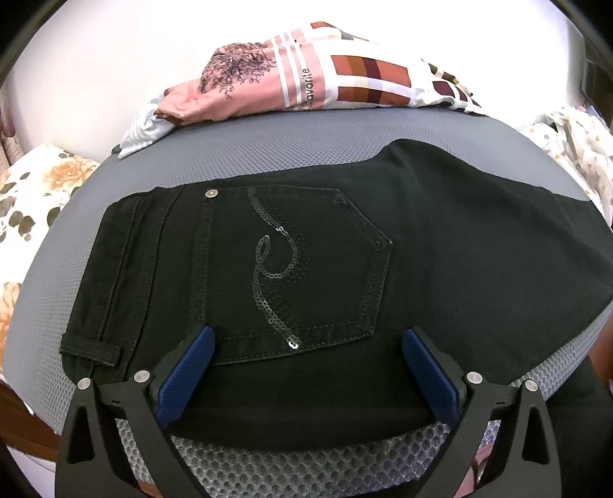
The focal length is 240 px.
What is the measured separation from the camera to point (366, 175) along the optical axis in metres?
0.189

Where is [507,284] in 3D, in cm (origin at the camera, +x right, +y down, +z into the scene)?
(14.4, 1.8, 12.3)

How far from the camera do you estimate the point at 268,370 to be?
10.1 cm

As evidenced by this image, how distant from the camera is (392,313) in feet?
0.389

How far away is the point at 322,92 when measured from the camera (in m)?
0.343

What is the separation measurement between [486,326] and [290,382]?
11.7 centimetres

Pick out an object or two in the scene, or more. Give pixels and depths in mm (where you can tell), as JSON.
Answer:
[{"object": "black jeans", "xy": [440, 268], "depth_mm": 134}, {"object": "grey mesh cushion", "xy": [268, 134]}, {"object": "sequinned back pocket", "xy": [295, 268], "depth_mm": 134}, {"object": "patchwork-print cloth", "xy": [306, 69], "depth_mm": 319}]

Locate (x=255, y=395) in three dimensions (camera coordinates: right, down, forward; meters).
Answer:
(-0.024, 0.062, 0.092)

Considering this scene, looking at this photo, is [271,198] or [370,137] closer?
[271,198]

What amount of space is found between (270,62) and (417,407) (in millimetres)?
510

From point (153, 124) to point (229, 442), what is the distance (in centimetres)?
54.9

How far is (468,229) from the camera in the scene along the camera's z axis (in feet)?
0.503

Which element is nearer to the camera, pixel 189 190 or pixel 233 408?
pixel 233 408

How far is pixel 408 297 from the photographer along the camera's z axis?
0.407 ft

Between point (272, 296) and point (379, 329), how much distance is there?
0.195 ft

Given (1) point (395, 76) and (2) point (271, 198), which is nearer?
(2) point (271, 198)

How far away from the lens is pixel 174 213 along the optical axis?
152 mm

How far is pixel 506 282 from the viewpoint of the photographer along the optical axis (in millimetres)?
124
